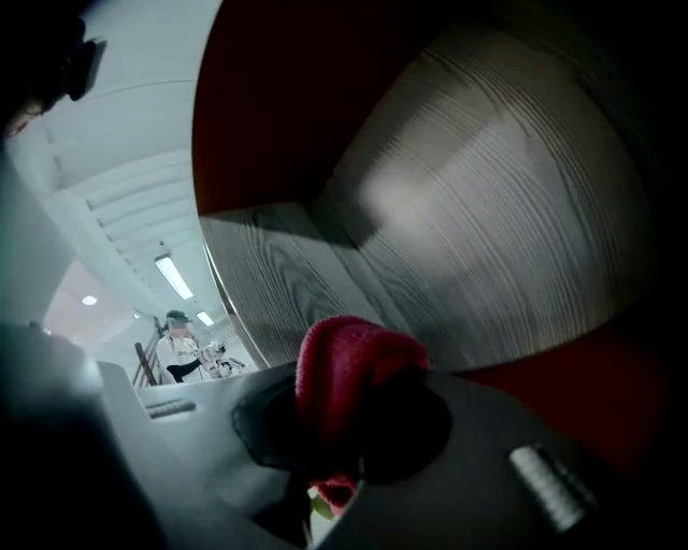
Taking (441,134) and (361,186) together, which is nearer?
(441,134)

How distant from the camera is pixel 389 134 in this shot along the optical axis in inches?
4.35

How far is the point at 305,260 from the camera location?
5.56 inches

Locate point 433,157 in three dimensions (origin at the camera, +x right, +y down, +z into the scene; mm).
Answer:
(68, -89, 98)

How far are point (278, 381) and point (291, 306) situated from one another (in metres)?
0.055

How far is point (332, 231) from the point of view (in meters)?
0.179

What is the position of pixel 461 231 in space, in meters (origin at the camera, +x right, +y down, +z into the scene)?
(0.091, -0.033, 0.107)

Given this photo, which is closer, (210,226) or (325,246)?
(210,226)

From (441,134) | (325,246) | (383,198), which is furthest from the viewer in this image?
(325,246)

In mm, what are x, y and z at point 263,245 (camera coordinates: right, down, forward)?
(-66, -24, 126)

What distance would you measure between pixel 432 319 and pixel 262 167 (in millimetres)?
207

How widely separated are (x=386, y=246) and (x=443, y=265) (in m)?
0.056

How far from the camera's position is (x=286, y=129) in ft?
0.295

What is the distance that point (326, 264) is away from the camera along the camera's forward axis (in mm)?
151

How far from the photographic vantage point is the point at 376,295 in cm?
16.5

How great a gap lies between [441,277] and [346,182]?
133mm

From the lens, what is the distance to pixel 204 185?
8.6 cm

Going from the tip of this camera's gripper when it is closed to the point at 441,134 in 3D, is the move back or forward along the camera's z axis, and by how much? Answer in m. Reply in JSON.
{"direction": "back", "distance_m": 0.020}

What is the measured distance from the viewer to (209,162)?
75 mm

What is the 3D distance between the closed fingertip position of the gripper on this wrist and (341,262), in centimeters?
8.6

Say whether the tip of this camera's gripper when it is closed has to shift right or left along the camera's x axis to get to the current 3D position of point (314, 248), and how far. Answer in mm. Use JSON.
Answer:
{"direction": "left", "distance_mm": 21}

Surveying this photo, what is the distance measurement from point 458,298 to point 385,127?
16.3 centimetres

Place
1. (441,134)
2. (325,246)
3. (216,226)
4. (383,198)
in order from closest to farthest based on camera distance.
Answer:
(441,134), (216,226), (383,198), (325,246)

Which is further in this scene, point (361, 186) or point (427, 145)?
point (361, 186)

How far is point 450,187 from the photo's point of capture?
3.93 inches

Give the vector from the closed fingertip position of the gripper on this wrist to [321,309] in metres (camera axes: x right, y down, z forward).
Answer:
(-0.010, -0.025, 0.020)

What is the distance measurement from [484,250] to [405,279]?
7.5cm
